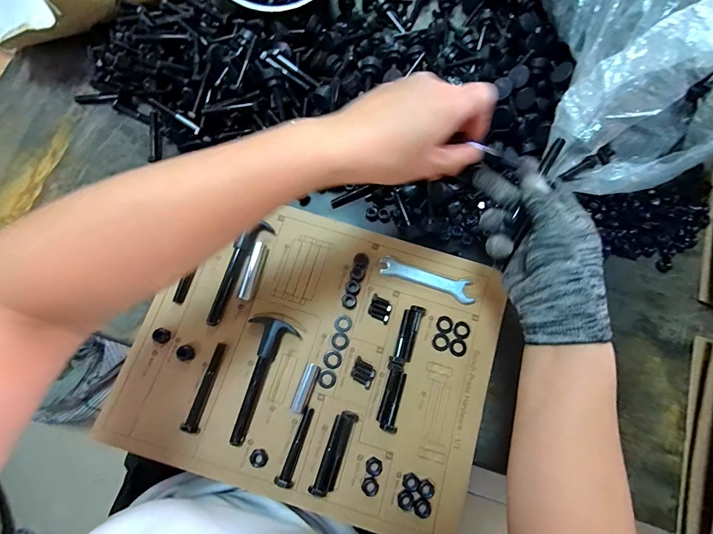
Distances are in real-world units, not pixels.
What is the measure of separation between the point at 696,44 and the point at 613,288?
0.267m

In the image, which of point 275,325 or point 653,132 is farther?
point 653,132

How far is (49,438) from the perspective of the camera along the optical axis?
898 millimetres

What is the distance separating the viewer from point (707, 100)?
43.3 centimetres

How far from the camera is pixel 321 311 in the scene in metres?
0.393

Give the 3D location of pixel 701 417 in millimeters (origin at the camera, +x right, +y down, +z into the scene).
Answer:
(398, 174, 394)

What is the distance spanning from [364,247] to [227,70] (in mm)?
291

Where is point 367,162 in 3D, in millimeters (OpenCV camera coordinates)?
(8, -73, 246)

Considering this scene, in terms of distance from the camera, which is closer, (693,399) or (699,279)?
(693,399)

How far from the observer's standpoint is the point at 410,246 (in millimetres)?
417

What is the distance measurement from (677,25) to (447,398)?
1.406 feet

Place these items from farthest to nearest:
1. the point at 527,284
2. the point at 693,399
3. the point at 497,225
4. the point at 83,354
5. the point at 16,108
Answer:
the point at 83,354
the point at 16,108
the point at 693,399
the point at 497,225
the point at 527,284

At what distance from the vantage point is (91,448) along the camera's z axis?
0.902m

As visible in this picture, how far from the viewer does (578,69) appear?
41.4 centimetres

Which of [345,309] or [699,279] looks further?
[699,279]

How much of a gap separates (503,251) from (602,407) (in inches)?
5.51

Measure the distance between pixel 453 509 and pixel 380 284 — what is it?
24.2 cm

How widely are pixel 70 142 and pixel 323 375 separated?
47.3cm

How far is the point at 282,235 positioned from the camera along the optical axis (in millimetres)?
414

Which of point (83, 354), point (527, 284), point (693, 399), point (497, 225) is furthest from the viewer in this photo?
point (83, 354)

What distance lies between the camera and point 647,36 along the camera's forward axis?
34.8 cm

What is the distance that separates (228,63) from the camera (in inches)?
16.84

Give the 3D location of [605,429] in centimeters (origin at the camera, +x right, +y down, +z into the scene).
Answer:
(18.6, 12.2, 25.5)
